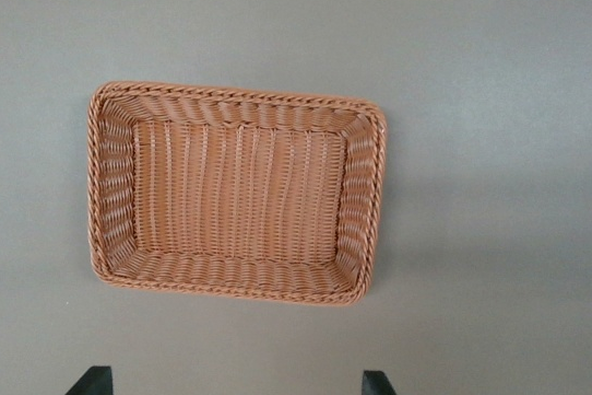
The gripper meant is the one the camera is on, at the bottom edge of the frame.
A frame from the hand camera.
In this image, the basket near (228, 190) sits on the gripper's left.
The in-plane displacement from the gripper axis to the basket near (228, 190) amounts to 1 in to the left and 3 in up.
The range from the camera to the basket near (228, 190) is 22 in.
